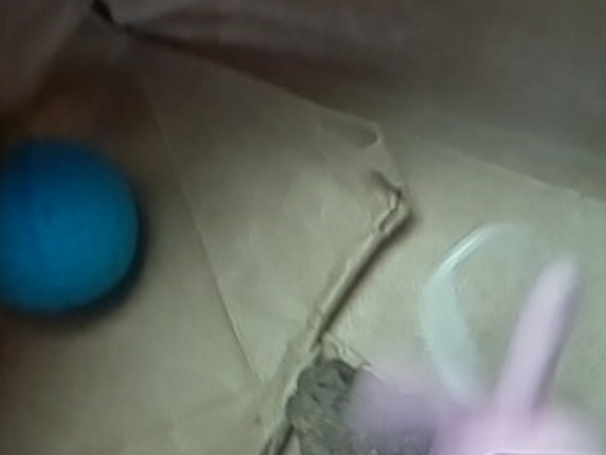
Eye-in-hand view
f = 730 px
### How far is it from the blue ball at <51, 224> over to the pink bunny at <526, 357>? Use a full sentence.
As the crow flies, the blue ball at <51, 224> to the pink bunny at <526, 357> is 0.112 m.

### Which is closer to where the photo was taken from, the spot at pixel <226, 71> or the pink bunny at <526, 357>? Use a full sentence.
Of the pink bunny at <526, 357> and the spot at pixel <226, 71>, the one nearer the lens is the pink bunny at <526, 357>.

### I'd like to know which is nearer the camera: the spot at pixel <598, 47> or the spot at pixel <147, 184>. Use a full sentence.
Of the spot at pixel <147, 184> and the spot at pixel <598, 47>, the one nearer the lens is the spot at pixel <598, 47>.

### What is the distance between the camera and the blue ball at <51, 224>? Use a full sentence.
Relative to the camera, the blue ball at <51, 224> sits at a depth of 0.165 m.

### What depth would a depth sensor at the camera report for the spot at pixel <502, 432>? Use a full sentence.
The depth of the spot at pixel <502, 432> is 0.162 m.

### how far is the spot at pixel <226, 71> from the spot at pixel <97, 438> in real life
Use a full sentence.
The vector from the spot at pixel <97, 438> to the spot at pixel <226, 71> has a length of 0.100 m.

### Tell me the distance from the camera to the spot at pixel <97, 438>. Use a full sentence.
The spot at pixel <97, 438> lies at roughly 0.182 m from the camera.

